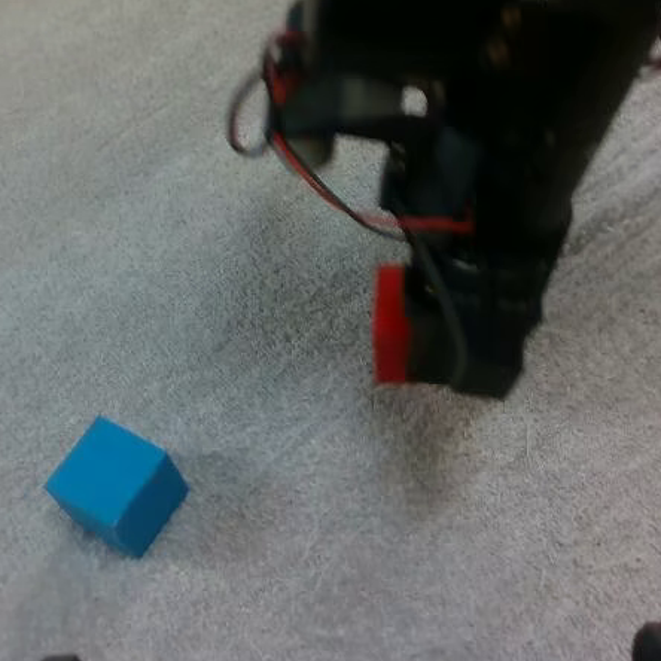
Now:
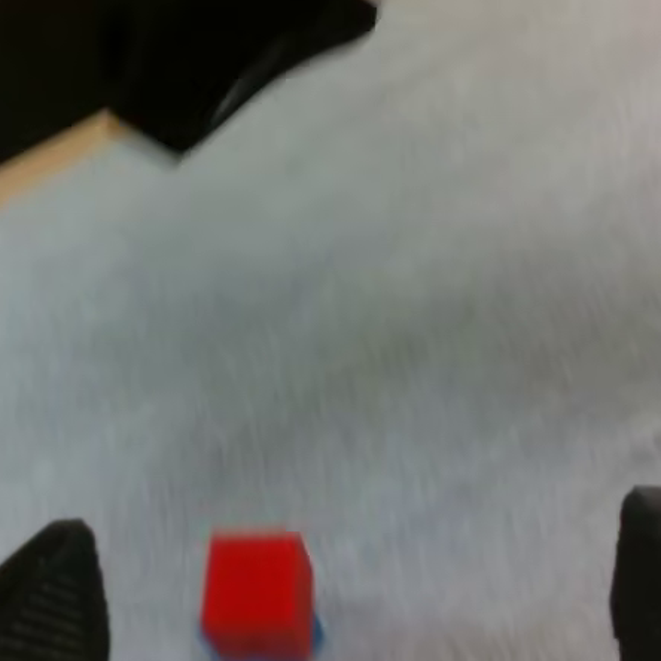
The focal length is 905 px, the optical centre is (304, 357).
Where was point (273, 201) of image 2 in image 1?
out of view
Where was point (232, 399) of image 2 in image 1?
[77, 163]
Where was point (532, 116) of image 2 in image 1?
out of view
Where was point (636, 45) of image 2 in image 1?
out of view
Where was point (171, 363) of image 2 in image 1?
[7, 128]
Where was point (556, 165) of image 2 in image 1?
out of view
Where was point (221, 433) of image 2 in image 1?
[66, 199]
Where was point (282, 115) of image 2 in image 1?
out of view
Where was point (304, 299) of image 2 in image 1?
[151, 55]
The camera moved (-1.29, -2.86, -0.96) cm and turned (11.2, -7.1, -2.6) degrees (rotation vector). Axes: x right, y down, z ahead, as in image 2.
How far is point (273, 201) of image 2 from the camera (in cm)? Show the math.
Same point in image 1: out of view, so can't triangulate
Depth by eye ~ 53.7 cm
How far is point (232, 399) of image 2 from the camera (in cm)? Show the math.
Same point in image 1: (77, 163)
Lens distortion: small
With the camera's turn undone = (77, 163) rotated by (-11.2, 7.1, 2.6) degrees = (202, 338)
Disparity in y = 338 - 399 = -61 px
Pixels from centre = 338 - 357 = -19 px
Depth = (focal length * move down - pixels from centre * move ahead) / disparity = (905 * (-2.86) - (-19) * (-0.96)) / (-61) = (-2588.3 - 18.24) / (-61) = -2606.54 / (-61) = 42.7 cm
